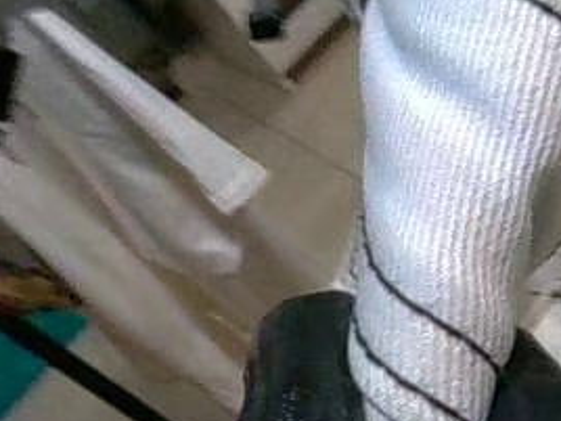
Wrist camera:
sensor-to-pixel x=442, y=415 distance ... 66 mm
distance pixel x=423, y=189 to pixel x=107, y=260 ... 690 mm
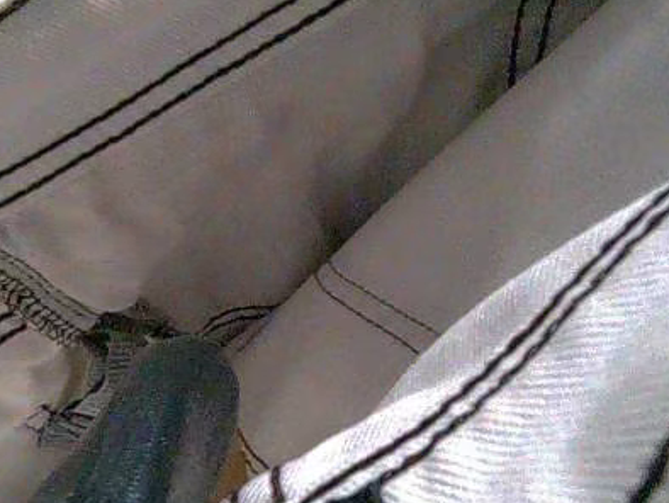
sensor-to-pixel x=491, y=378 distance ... 71 mm
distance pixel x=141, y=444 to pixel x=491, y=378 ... 36 mm
